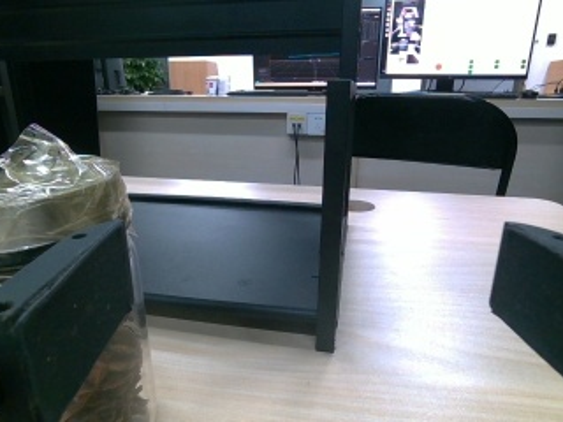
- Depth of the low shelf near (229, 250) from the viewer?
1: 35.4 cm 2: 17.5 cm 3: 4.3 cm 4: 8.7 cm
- 1: 35.4 cm
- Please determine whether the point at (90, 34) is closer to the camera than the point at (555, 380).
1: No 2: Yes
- 1: No
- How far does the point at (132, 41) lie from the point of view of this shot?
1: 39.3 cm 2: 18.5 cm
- 1: 39.3 cm
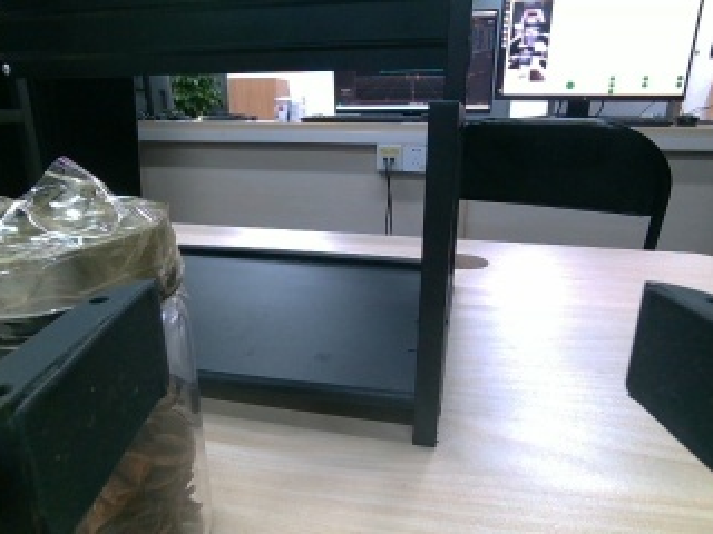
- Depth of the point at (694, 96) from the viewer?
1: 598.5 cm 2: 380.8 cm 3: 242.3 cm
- 3: 242.3 cm
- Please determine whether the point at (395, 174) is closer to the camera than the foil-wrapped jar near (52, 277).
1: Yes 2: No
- 2: No
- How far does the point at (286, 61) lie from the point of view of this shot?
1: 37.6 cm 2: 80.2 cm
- 1: 37.6 cm
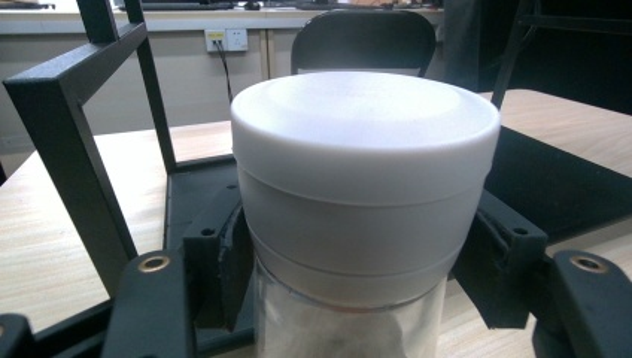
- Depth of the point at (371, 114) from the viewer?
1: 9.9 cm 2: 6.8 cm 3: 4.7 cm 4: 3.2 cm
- 2: 6.8 cm
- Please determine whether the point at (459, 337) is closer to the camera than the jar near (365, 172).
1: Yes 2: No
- 2: No
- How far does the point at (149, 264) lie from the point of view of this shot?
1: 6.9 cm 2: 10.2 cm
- 1: 6.9 cm
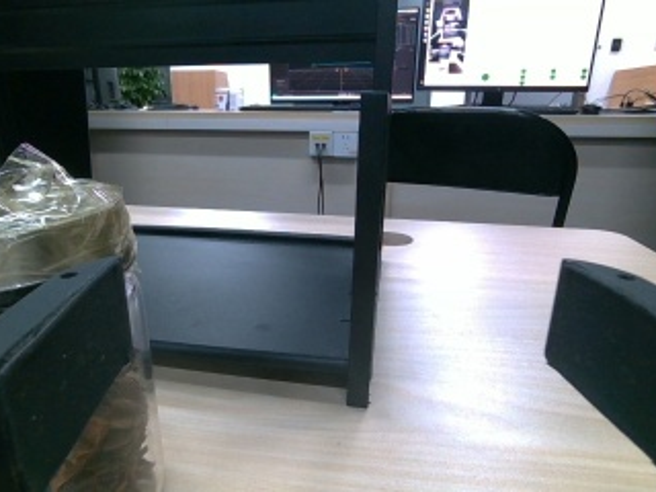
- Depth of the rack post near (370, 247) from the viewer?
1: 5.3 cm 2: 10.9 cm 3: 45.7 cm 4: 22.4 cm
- 4: 22.4 cm
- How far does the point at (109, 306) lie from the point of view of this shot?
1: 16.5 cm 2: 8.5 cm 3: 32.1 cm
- 2: 8.5 cm
